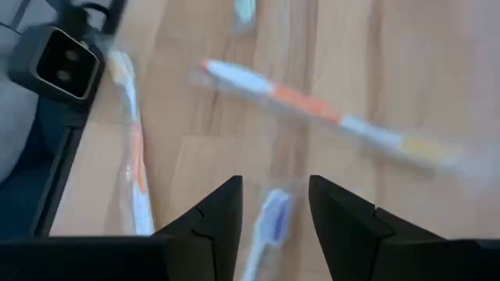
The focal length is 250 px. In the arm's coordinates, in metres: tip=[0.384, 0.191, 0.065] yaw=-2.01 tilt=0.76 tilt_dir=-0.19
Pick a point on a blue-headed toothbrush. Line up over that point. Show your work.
Blue-headed toothbrush: at (269, 226)
Spot straight below the gripper: (288, 202)
Offset right in the picture ≈ -0.012 m
Offset up in the picture ≈ -0.014 m
Picture right, in the arm's axes = (cos(yaw), sin(yaw)) = (cos(-2.01), sin(-2.01)) = (-0.425, -0.905)
Picture up, in the arm's axes = (-sin(yaw), cos(yaw)) = (0.905, -0.425)
Move = offset right * picture right + offset up * picture up = -0.012 * (-0.425, -0.905) + (-0.014) * (0.905, -0.425) = (-0.008, 0.017) m
New position = tip + move = (0.384, 0.191) + (-0.008, 0.017) = (0.376, 0.208) m
Length of the move = sqrt((-0.008)^2 + 0.017^2) = 0.019 m
Lined up to begin with (within 0.02 m)? 0.019 < 0.02, so yes
